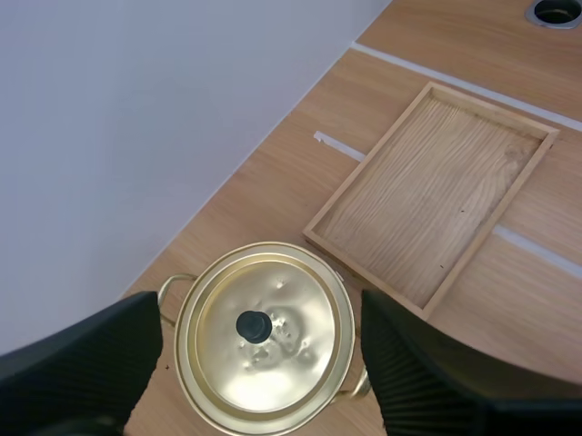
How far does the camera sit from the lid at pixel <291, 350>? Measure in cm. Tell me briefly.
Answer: 30.6 cm.
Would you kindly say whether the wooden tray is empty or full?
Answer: The wooden tray is empty.
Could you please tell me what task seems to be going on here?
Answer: Possibly reaching for the pot's lid
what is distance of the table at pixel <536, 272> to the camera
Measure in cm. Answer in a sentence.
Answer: That's 35.3 cm.
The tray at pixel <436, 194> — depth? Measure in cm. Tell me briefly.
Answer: 40.4 cm from the camera.
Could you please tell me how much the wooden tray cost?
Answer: I'm sorry, but the tray's price can't be told from the photo.
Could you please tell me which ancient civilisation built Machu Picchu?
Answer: The Inca
